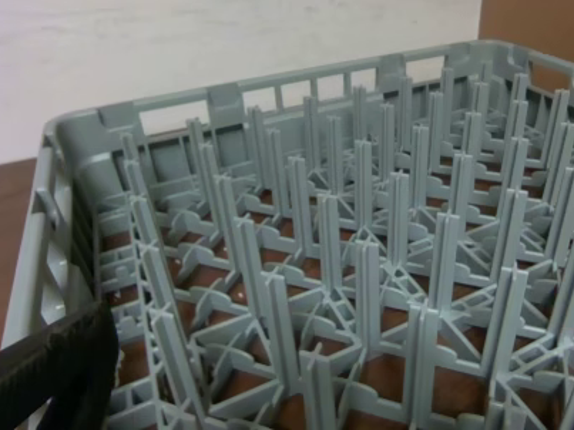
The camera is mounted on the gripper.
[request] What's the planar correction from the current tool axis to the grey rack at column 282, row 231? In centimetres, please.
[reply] 7 centimetres to the left and 14 centimetres down
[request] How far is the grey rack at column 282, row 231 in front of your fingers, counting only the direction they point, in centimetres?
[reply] around 27 centimetres
